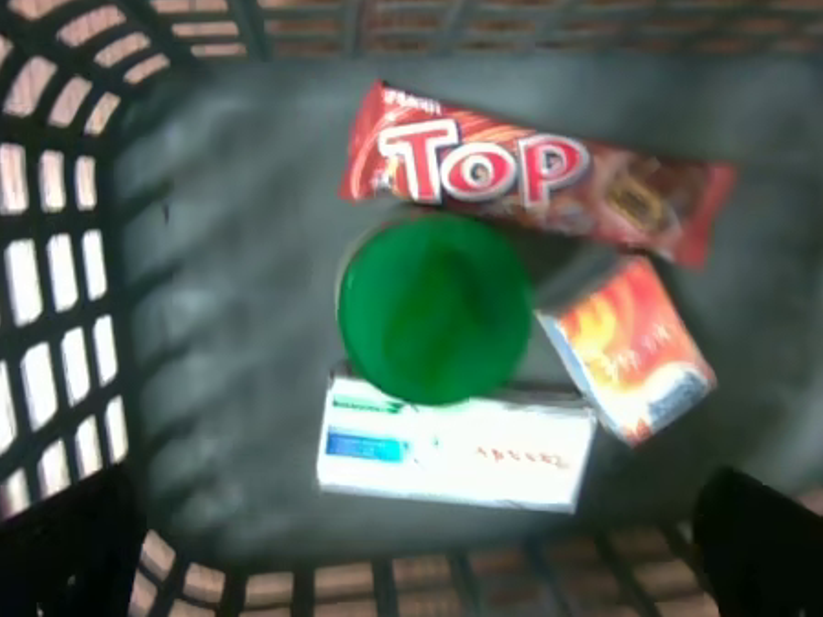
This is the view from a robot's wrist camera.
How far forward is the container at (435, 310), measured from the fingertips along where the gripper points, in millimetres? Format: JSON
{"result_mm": 103}
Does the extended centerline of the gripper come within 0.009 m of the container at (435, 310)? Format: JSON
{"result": false}
